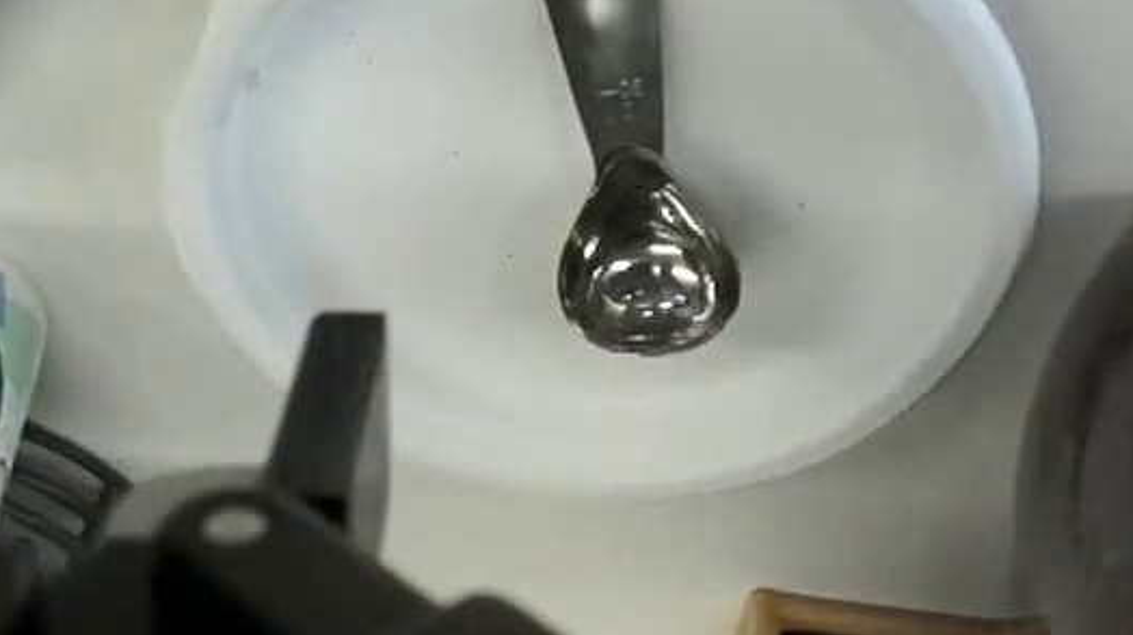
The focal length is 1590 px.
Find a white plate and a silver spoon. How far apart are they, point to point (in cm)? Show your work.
White plate: pixel (377, 141), depth: about 42.4 cm
Silver spoon: pixel (645, 271), depth: about 41.1 cm
Offset across the image: about 7.8 cm
Depth offset = 42.4 - 41.1 = 1.3 cm
Total distance = sqrt(offset across the image^2 + depth offset^2) = sqrt(7.8^2 + 1.3^2) = 7.9 cm
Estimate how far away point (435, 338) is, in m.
0.469
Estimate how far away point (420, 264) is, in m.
0.452
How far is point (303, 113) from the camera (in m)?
0.418
